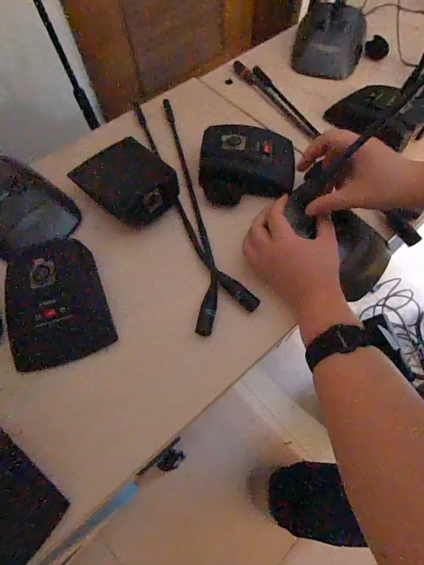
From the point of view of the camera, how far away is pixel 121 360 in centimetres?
33.9

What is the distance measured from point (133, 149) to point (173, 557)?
0.451 metres

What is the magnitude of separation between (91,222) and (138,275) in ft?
0.344

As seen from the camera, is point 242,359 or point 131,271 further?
point 131,271

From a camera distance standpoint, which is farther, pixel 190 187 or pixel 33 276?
pixel 190 187

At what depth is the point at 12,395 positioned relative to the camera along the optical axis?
1.068ft

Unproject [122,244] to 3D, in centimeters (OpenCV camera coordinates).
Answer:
(-11.9, -5.0, 40.4)

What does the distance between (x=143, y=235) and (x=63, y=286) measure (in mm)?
118

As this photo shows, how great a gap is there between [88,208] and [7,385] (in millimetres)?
236

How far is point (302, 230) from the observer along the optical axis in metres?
0.341

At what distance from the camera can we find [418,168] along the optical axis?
30.2cm

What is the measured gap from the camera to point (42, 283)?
0.383m

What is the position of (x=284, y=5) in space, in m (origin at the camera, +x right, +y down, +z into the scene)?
(0.148, -0.561, 0.617)

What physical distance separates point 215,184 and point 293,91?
0.261 meters

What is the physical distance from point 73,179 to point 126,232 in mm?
107

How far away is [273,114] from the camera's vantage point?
501mm

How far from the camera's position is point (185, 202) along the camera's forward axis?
0.414 m

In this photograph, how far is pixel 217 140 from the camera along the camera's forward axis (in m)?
0.417

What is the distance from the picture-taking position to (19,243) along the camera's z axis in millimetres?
404

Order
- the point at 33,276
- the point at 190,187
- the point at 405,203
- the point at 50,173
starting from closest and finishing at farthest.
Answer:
1. the point at 405,203
2. the point at 33,276
3. the point at 190,187
4. the point at 50,173

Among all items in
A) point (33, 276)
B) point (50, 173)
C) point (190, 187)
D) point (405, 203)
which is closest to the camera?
point (405, 203)

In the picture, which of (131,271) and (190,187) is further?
(190,187)

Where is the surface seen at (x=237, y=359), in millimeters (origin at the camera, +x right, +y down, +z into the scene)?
(29, 86, 334)
